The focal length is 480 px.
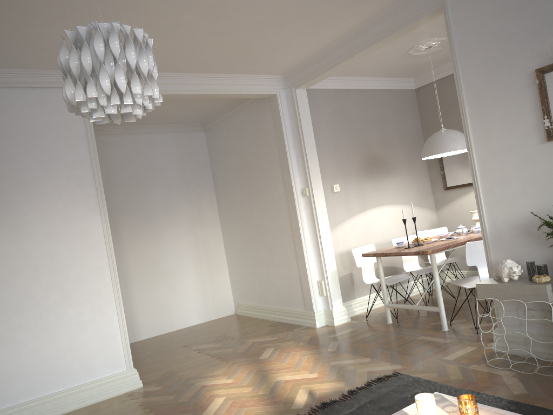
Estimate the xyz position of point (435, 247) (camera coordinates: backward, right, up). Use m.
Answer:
(-4.40, 1.46, -0.29)

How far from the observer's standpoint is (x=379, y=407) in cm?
294

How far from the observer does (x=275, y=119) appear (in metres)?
5.38

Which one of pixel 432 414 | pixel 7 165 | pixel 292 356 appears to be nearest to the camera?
pixel 432 414

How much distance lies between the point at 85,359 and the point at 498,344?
10.8 feet

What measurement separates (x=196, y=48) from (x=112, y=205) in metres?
2.86

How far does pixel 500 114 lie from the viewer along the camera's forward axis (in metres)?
3.32

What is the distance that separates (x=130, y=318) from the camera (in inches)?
242

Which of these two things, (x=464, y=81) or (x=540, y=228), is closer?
(x=540, y=228)

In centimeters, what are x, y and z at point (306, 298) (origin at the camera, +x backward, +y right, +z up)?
(-536, 34, -93)

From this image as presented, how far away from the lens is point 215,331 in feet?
19.6

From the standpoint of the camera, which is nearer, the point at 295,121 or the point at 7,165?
the point at 7,165

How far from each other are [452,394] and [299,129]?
3.20 meters

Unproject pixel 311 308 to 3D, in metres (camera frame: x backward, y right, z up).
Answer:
(-5.30, 0.39, -1.03)

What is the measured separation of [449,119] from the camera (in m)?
6.13

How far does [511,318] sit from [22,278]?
12.3ft

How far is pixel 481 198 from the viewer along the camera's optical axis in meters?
3.53

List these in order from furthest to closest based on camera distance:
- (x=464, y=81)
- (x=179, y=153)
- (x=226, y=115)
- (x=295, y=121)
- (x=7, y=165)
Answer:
(x=179, y=153), (x=226, y=115), (x=295, y=121), (x=7, y=165), (x=464, y=81)

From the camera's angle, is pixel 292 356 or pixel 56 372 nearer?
pixel 56 372

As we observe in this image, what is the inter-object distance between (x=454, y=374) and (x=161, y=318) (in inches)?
164

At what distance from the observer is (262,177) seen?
228 inches

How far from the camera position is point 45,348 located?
3853 mm

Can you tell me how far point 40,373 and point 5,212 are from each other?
1314 millimetres
